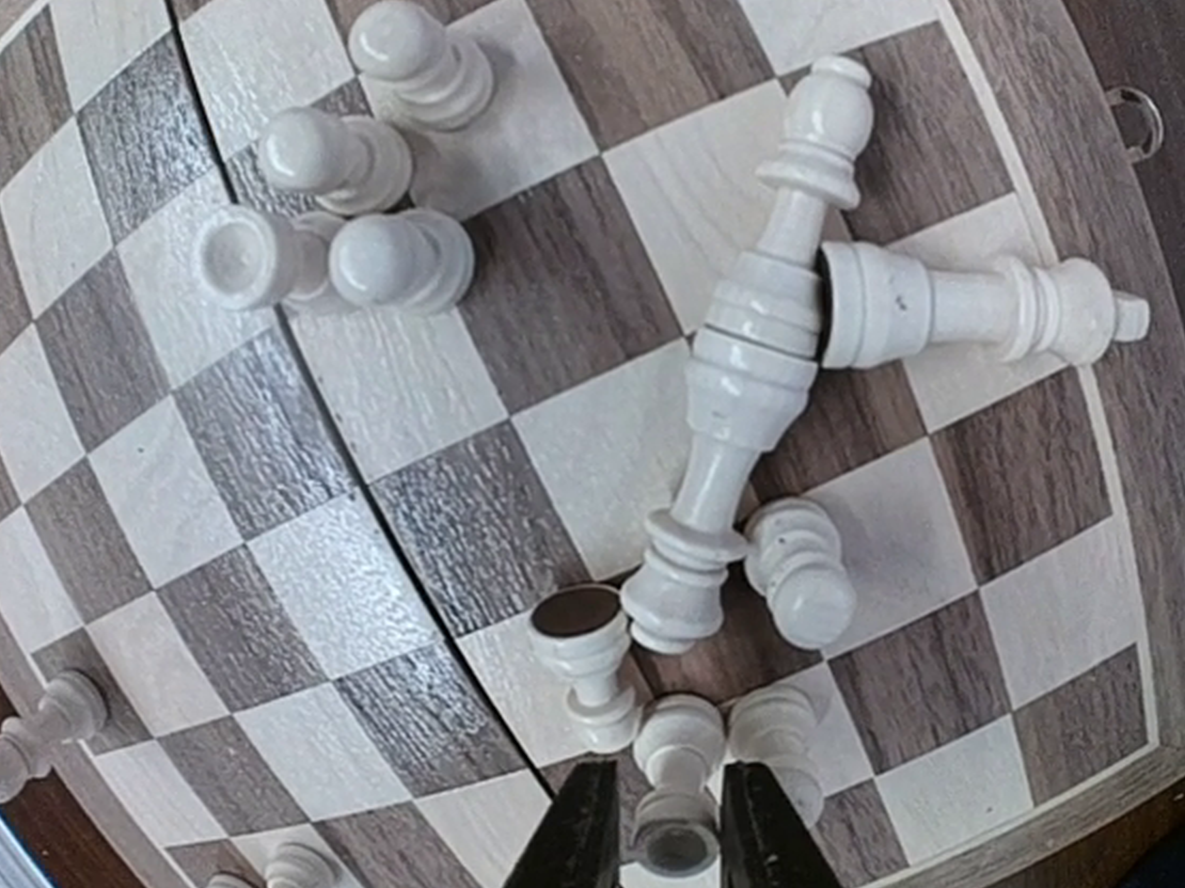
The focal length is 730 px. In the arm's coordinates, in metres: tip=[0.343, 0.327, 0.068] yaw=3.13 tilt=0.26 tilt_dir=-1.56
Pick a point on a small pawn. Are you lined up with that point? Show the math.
Small pawn: at (436, 69)
Going straight down, the gripper lands at: (669, 798)
Offset right in the picture ≈ -0.028 m
Offset up in the picture ≈ 0.100 m
Picture right, in the arm's axes = (cos(yaw), sin(yaw)) = (cos(3.13), sin(3.13)) = (-1.000, 0.012)
Picture up, in the arm's axes = (-sin(yaw), cos(yaw)) = (-0.012, -1.000)
Move = offset right × picture right + offset up × picture up = -0.028 × (-1.000, 0.012) + 0.100 × (-0.012, -1.000) = (0.027, -0.100) m
New position = tip + move = (0.343, 0.327) + (0.027, -0.100) = (0.370, 0.227) m
Distance to move = √(0.027² + (-0.100)²) = 0.104 m
Lined up (within 0.02 m)? 0.104 ≥ 0.02, so no
